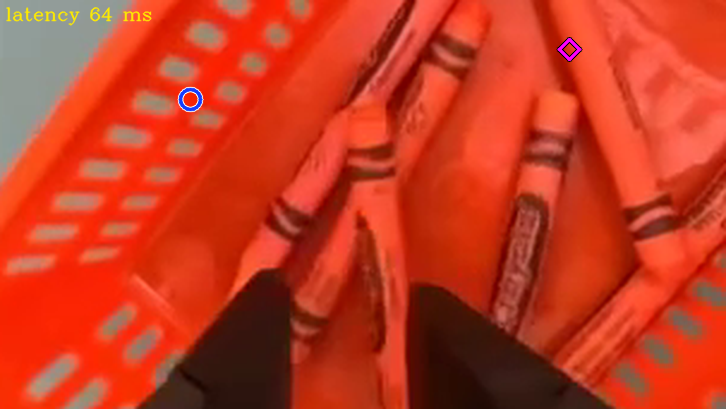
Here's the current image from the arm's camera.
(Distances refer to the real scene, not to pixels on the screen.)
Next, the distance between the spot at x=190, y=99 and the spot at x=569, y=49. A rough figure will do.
~7 cm

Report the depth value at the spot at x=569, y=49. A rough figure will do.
~15 cm

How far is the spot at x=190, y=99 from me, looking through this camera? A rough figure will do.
~13 cm

